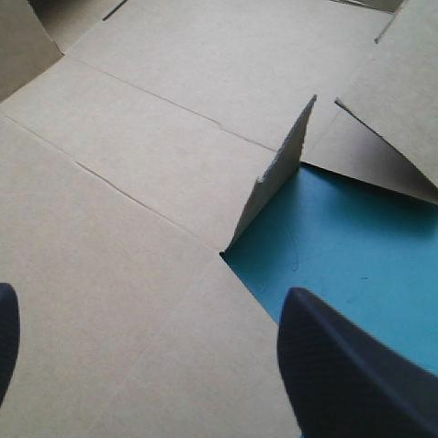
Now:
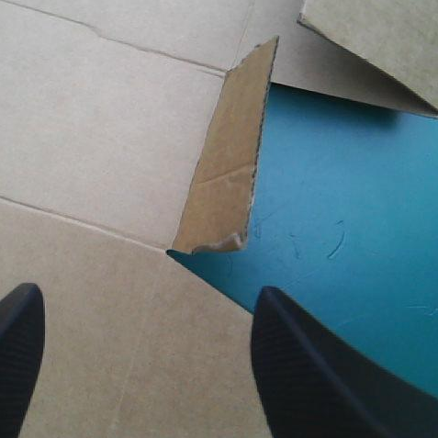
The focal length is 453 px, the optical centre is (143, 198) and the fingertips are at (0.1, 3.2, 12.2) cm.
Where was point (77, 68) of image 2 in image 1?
[201, 141]
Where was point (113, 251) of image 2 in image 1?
[183, 242]
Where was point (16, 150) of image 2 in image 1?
[145, 172]
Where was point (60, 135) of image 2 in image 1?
[176, 171]
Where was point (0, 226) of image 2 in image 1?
[117, 210]
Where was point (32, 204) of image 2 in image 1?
[142, 202]
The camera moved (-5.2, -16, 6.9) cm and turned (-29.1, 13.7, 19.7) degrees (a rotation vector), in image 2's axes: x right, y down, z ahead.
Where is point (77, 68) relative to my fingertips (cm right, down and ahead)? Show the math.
In image 1: (201, 141)
Lens distortion: small
Corrected for the turn = (201, 141) rotated by (29.1, -13.7, -19.7) degrees = (17, -132)
Parallax in y = -132 − 68 = -200 px
Pixels from centre = -132 − 198 = -330 px
Depth = (focal length × move down − pixels from centre × move ahead) ÷ parallax = (453 × (-16) − (-330) × 6.9) ÷ (-200) = (-7248 − (-2277)) ÷ (-200) = -4971 ÷ (-200) = 24.9 cm
Right of the camera = (x − centre x) × depth ÷ focal length = (77 − 143) × 24.9 ÷ 453 = -3.6 cm
Down from the camera = (y − centre y) × depth ÷ focal length = (68 − 198) × 24.9 ÷ 453 = -7.1 cm
Offset = (right, down, depth) − fingertips = (-3.6, -7.1, 24.9) − (0.1, 3.2, 12.2) = (-3.7, -10.3, 12.7) cm
Would the fingertips close on that exact spot? no
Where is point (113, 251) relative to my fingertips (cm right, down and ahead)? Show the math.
In image 1: (183, 242)
Lens distortion: small
Corrected for the turn = (183, 242) rotated by (29.1, -13.7, -19.7) degrees = (43, 6)
Parallax in y = 6 − 251 = -245 px
Pixels from centre = 6 − 198 = -192 px
Depth = (focal length × move down − pixels from centre × move ahead) ÷ parallax = (453 × (-16) − (-192) × 6.9) ÷ (-245) = (-7248 − (-1324.8)) ÷ (-245) = -5923.2 ÷ (-245) = 24.2 cm
Right of the camera = (x − centre x) × depth ÷ focal length = (113 − 143) × 24.2 ÷ 453 = -1.6 cm
Down from the camera = (y − centre y) × depth ÷ focal length = (251 − 198) × 24.2 ÷ 453 = 2.8 cm
Offset = (right, down, depth) − fingertips = (-1.6, 2.8, 24.2) − (0.1, 3.2, 12.2) = (-1.7, -0.4, 12.0) cm
Would the fingertips close on that exact spot? no
